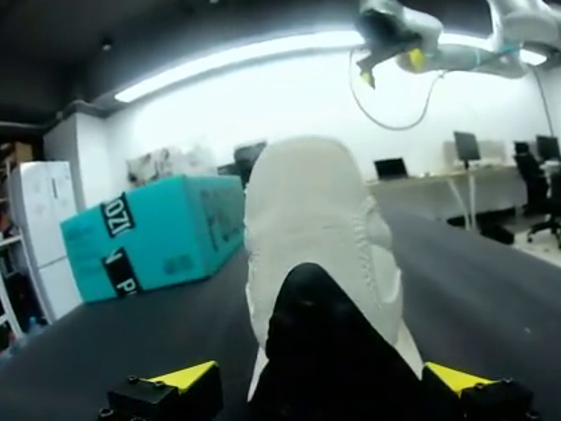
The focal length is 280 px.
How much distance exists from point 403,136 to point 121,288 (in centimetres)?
334.1

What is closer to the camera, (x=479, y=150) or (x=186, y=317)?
(x=186, y=317)

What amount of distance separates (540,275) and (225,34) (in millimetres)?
3375

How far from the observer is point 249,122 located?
3.239 metres

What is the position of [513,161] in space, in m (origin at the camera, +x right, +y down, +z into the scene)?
(3.139, -0.851, 2.912)

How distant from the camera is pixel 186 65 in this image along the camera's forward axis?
9.048 feet

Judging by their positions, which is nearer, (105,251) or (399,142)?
(105,251)

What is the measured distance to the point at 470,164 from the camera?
9.259ft

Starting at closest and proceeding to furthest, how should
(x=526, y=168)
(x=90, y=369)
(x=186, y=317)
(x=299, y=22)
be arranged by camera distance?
(x=90, y=369) < (x=186, y=317) < (x=526, y=168) < (x=299, y=22)

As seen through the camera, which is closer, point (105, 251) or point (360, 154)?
point (105, 251)

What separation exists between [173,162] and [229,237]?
10.330ft

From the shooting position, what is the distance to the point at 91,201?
118.56 inches

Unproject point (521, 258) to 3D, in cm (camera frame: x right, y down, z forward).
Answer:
(25.3, 3.9, 21.7)

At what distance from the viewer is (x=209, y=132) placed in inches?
129.64

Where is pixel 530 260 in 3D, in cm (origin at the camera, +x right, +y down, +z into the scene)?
(25.5, 4.0, 20.3)

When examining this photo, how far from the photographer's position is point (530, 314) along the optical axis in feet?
0.412

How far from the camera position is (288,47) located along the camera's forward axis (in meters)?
2.865

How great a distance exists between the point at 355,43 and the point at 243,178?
6.938ft

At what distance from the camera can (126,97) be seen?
2979 millimetres

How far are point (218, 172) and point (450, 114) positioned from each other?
290.4 centimetres

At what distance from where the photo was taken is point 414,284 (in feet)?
0.740

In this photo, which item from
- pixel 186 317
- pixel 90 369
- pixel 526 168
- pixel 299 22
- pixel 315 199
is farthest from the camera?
pixel 299 22

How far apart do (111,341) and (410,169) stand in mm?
3393
